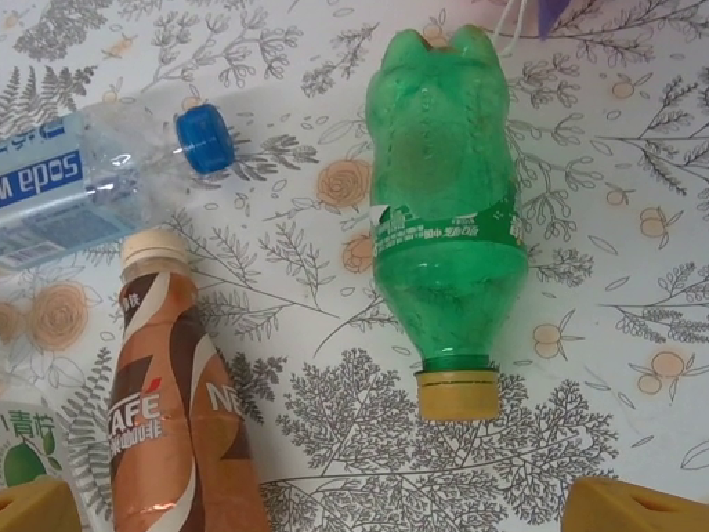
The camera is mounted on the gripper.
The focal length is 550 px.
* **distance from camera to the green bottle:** 196 mm
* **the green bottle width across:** 53 mm
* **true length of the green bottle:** 148 mm
